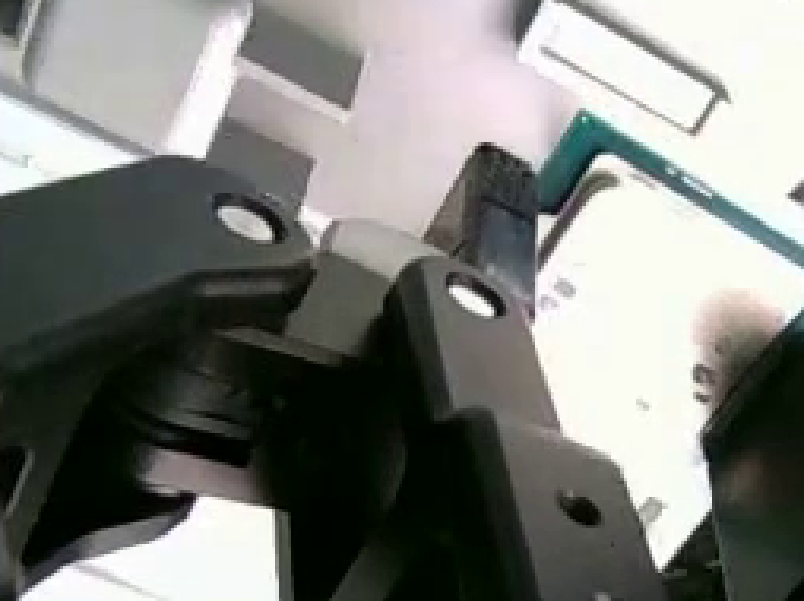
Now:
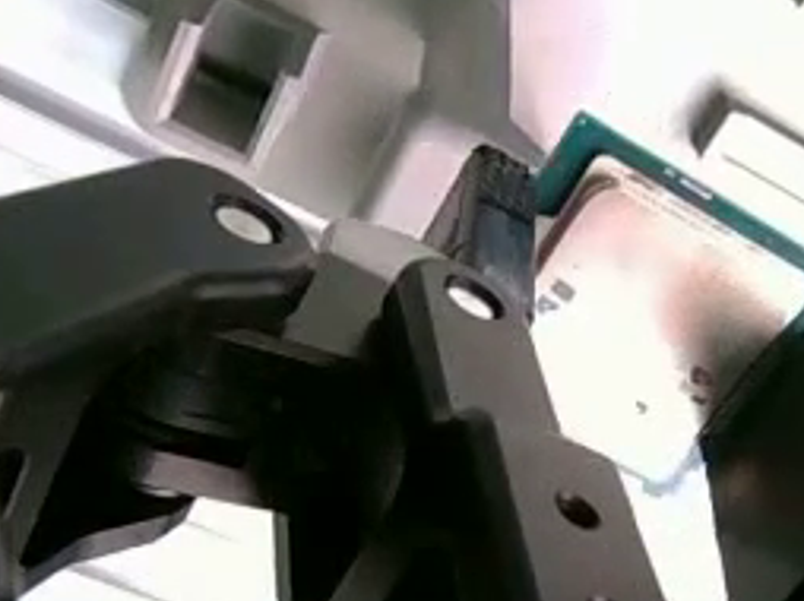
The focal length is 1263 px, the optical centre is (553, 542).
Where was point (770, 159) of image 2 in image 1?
[594, 54]
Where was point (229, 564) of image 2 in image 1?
hidden
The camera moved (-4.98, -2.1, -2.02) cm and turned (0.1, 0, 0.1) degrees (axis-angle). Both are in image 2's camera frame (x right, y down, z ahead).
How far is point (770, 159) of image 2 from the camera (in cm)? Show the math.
In image 1: (594, 54)
Lens distortion: small
Without the rotation = (594, 54) rotated by (-0.1, 0, -0.1) degrees = (593, 56)
Disparity in x = 593 - 770 = -177 px
Pixels from centre = 593 - 553 = 40 px
Depth = (focal length * move right - pixels from centre * move ahead) / disparity = (1263 * (-4.98) - 40 * (-2.02)) / (-177) = (-6289.74 - (-80.8)) / (-177) = -6208.94 / (-177) = 35.1 cm
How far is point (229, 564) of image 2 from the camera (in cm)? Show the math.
In image 1: hidden, so can't triangulate
Depth ≈ 45.1 cm
